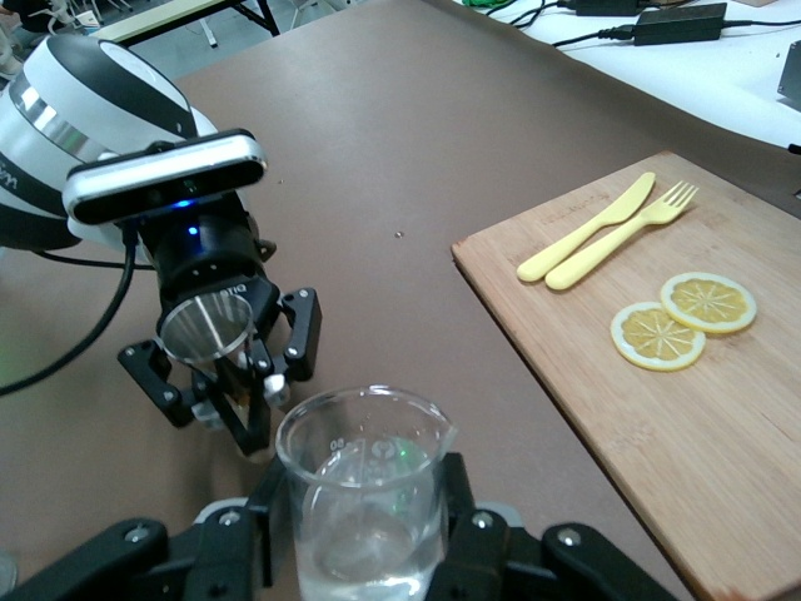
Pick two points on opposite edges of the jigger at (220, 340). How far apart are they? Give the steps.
Actual span ≈ 4.3 cm
Endpoints: (199, 371), (247, 303)
Span in pixels = √((247 - 199)² + (371 - 303)²) = 83 px
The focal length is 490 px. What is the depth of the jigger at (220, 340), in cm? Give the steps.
Depth = focal length · actual span / span in pixels = 490 · 4.3 / 83 = 25.4 cm
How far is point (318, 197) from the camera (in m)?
0.617
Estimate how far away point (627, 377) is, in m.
0.316
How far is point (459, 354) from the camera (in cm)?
38.7
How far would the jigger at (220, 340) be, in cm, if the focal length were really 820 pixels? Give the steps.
Depth = focal length · actual span / span in pixels = 820 · 4.3 / 83 = 42.5 cm
